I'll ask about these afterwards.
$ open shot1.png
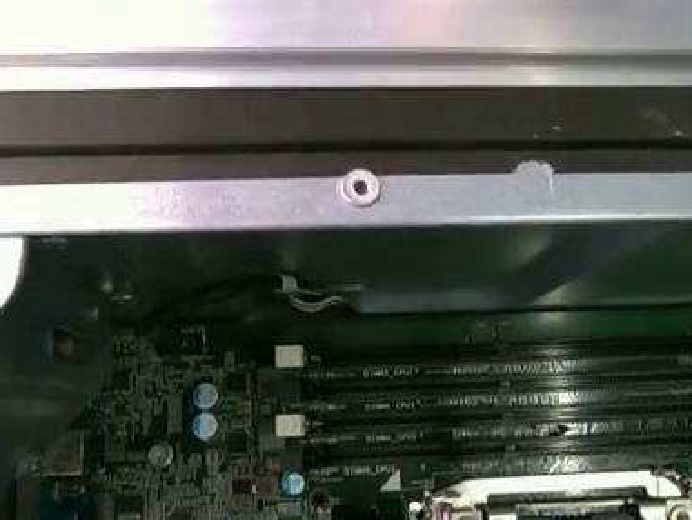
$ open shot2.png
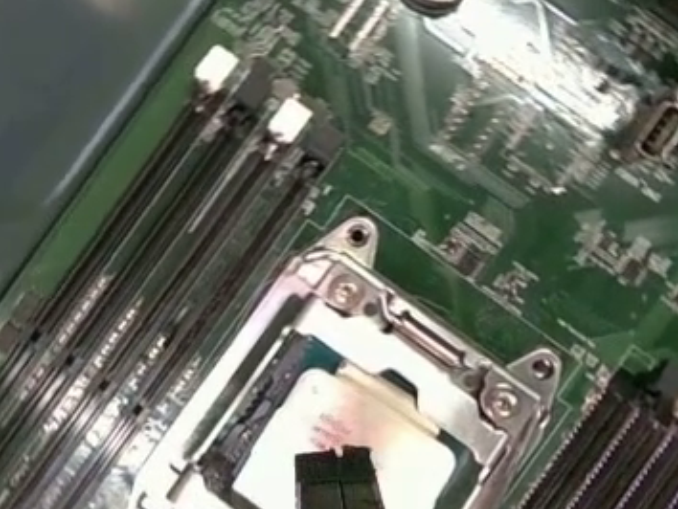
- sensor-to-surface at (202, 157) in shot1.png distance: 9.1 cm
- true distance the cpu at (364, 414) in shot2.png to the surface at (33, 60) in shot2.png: 11.0 cm
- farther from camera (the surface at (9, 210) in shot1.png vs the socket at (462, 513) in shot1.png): the socket at (462, 513) in shot1.png
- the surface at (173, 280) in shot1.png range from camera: 17.2 cm
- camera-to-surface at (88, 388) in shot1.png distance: 17.1 cm
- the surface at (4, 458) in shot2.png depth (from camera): 18.7 cm
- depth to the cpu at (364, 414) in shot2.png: 18.4 cm
